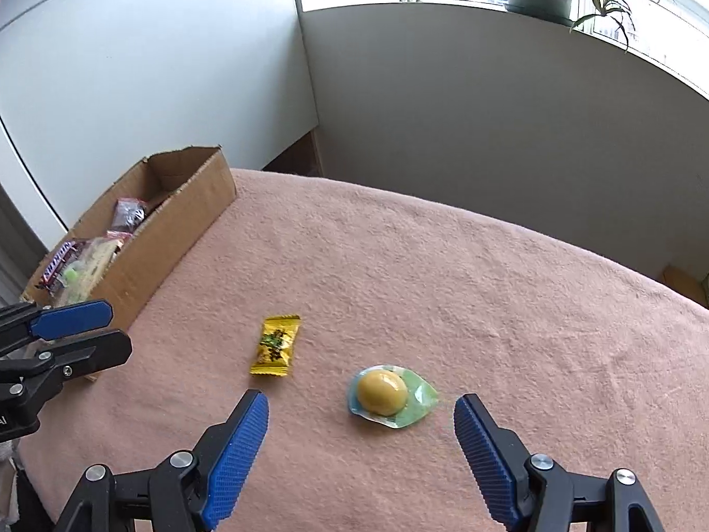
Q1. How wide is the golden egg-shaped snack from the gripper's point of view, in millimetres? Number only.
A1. 30

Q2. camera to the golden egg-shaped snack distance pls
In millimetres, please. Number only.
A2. 170

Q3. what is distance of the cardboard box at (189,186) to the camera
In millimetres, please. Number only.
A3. 246

